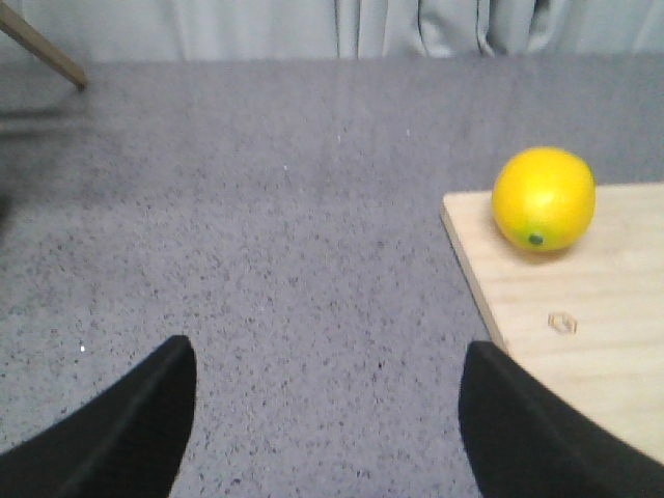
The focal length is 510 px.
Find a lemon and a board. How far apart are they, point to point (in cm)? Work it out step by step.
Lemon: at (543, 199), depth ~ 33.3 cm
Board: at (575, 313), depth ~ 32.6 cm
Difference across the image ~ 7.5 cm
Depth difference = 33.3 - 32.6 = 0.7 cm
Distance = sqrt(difference across the image**2 + depth difference**2) = sqrt(7.5**2 + 0.7**2) = 7.5 cm
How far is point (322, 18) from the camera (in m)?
0.640
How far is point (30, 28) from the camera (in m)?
0.455
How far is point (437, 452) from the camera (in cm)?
27.8
